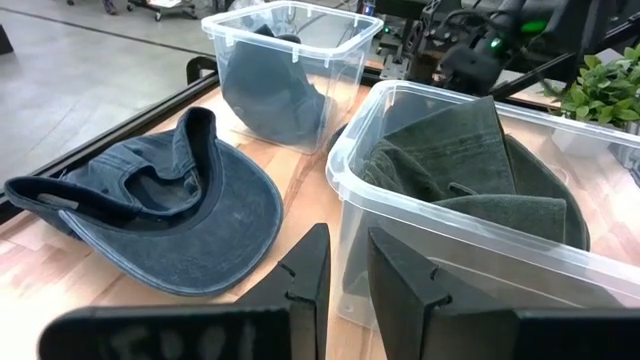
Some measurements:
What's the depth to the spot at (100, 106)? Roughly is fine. 2.0 metres.
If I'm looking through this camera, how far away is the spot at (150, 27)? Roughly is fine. 3.2 metres.
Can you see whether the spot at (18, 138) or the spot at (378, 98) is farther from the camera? The spot at (18, 138).
